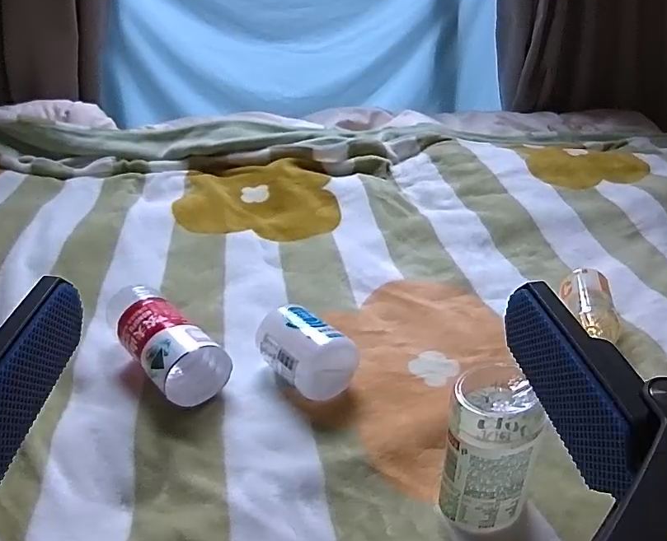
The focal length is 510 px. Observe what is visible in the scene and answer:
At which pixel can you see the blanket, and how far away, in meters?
[214, 498], 0.319 meters

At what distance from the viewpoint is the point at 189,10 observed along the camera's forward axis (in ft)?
3.59

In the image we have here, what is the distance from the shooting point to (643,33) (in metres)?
1.16

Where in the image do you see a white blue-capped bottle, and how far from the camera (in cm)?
(307,352), 39.9 cm

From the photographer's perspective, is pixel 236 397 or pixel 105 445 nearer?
pixel 105 445

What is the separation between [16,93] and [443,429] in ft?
3.52

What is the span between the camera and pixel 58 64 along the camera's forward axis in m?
0.93

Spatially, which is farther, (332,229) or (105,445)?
(332,229)

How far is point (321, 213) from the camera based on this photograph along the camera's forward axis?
707mm

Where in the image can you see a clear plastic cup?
(488,457)

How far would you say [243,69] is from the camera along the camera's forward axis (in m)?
1.20

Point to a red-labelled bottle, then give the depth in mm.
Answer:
(169, 346), 386 mm

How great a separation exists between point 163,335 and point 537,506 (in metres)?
0.31

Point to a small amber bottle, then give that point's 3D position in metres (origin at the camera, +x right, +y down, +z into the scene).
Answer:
(594, 302), at (0.250, 0.044, 0.448)

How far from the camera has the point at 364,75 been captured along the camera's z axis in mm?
1270

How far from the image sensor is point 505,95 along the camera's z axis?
126.8 cm

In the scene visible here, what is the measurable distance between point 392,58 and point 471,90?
26.0 centimetres

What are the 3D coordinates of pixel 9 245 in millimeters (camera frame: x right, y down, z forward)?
(-395, -9, 537)

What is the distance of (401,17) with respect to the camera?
3.989 ft

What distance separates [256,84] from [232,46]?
11.7cm

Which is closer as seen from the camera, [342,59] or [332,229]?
[332,229]

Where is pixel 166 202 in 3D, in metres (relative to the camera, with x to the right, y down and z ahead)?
(-0.239, -0.092, 0.699)
